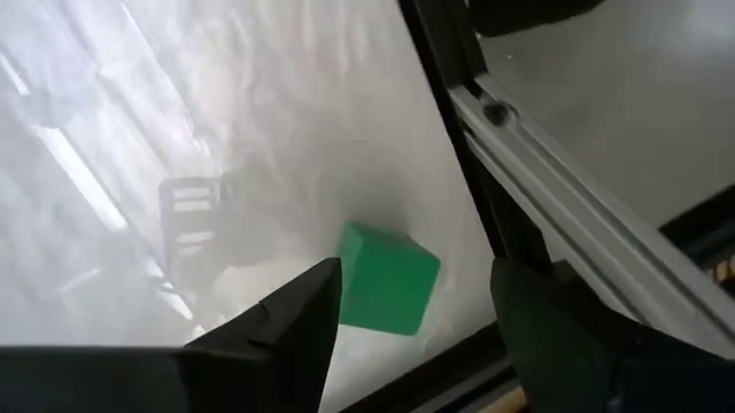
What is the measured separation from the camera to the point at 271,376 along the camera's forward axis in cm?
5.7

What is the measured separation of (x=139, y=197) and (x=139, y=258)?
0.022m

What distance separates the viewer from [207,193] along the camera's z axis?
134 millimetres

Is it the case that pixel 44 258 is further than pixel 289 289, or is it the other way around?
pixel 44 258

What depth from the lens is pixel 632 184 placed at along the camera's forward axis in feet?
0.589

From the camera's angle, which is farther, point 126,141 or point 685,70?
point 685,70

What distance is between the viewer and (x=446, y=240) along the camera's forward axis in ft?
0.524

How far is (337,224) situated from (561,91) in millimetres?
112

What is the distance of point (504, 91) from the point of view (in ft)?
0.469

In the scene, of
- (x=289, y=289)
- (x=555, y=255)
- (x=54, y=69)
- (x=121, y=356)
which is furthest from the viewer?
(x=555, y=255)

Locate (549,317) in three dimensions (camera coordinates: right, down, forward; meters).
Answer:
(0.036, 0.021, 0.073)

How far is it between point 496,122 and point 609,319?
0.297 feet

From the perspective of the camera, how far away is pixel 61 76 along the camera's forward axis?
0.117m

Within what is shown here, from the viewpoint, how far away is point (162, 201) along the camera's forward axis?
131mm

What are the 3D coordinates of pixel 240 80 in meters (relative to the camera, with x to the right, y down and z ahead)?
(-0.045, -0.045, 0.129)

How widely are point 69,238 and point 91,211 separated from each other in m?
0.012

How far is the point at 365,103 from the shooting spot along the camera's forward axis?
14.1 cm

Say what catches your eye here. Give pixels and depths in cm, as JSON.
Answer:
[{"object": "black frame rail", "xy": [574, 218], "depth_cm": 11.5}, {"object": "green cube", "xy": [388, 279], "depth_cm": 13.1}]
